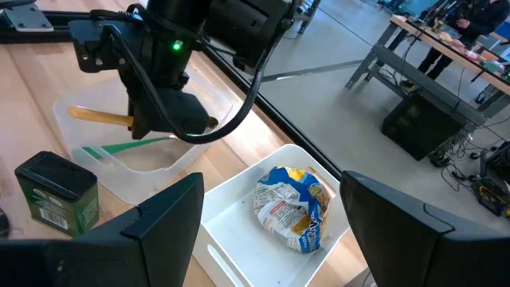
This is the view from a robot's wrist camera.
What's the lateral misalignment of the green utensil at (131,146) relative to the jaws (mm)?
left 188

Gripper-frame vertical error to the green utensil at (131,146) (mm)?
down 80

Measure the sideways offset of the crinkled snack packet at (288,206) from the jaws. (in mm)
right 30

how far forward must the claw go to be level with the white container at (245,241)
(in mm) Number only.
175

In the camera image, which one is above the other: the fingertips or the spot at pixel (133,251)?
the fingertips

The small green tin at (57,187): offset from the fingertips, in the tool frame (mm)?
left 178 / down 58 / forward 95

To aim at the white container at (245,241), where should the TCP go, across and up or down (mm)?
left 21 / down 183

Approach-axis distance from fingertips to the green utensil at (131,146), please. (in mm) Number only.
250

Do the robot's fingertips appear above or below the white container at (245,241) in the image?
above

